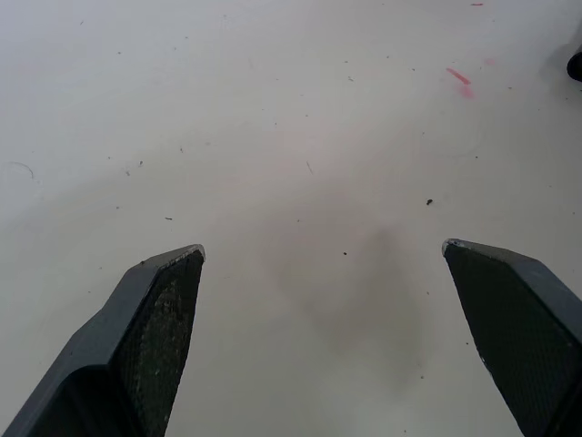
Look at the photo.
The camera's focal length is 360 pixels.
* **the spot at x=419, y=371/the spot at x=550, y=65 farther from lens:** the spot at x=550, y=65
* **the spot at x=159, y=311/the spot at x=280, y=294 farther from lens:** the spot at x=280, y=294
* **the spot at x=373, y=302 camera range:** 126 mm
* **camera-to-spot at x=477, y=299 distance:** 86 mm
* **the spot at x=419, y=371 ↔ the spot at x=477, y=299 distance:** 40 mm
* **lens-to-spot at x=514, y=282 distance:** 72 mm
